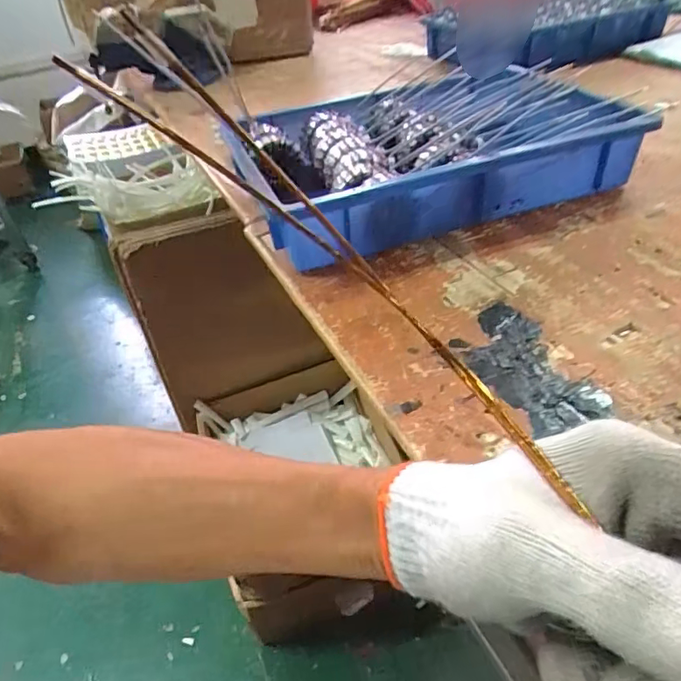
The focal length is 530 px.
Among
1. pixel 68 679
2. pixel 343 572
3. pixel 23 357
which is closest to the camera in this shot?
pixel 343 572

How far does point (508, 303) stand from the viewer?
1.555 feet

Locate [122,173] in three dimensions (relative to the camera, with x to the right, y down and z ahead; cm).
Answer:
(-57.9, -44.2, 140.7)

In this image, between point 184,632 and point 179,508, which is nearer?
point 179,508

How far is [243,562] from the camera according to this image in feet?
0.829

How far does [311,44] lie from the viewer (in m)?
1.408

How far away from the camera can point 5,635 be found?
108.4 cm

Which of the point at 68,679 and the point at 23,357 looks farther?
the point at 23,357

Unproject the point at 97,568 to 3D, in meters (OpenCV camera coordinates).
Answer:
(-0.125, 0.117, 0.272)

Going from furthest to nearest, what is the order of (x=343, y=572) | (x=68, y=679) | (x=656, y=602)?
(x=68, y=679) → (x=343, y=572) → (x=656, y=602)

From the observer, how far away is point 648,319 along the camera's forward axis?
44.8 centimetres

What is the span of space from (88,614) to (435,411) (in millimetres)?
1064

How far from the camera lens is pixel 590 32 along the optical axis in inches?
46.09

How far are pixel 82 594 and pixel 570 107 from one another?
126.2 centimetres

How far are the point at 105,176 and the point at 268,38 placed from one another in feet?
1.775

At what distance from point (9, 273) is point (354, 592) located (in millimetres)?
1911

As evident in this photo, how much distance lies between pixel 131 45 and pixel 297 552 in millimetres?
1202

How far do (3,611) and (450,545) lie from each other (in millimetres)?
1301

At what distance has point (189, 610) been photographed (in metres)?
1.075

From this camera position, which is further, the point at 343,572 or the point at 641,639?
the point at 343,572

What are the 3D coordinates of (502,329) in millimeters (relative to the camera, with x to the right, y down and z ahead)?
(136, -9, 446)

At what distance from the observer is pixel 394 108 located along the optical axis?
2.305 ft

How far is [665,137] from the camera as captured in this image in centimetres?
74.3
